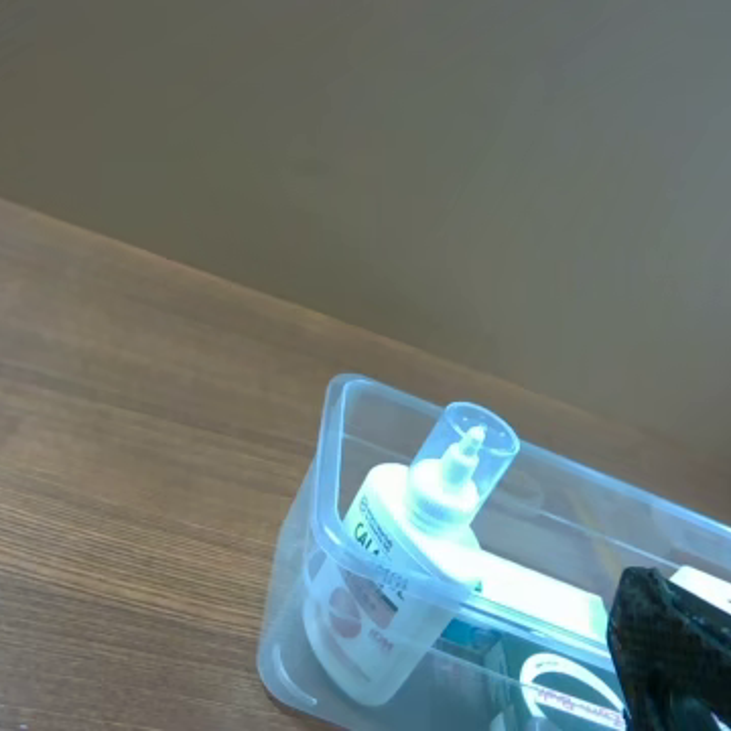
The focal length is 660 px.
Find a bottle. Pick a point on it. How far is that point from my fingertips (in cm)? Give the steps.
Where the fingertips would meet: at (292, 599), depth: about 9.5 cm
Bottle: at (374, 618), depth: about 23.5 cm
Forward = object depth - fingertip depth = 23.5 - 9.5 = 14.0 cm
Right of the fingertips: about 2.8 cm
Down from the fingertips: about 5.6 cm
Distance = sqrt(forward^2 + right^2 + down^2) = sqrt(14.0^2 + 2.8^2 + 5.6^2) = 15.3 cm
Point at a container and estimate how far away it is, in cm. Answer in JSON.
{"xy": [569, 526], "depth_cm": 36.3}
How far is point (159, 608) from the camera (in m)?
0.292
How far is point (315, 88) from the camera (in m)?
0.533
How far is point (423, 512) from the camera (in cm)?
24.1
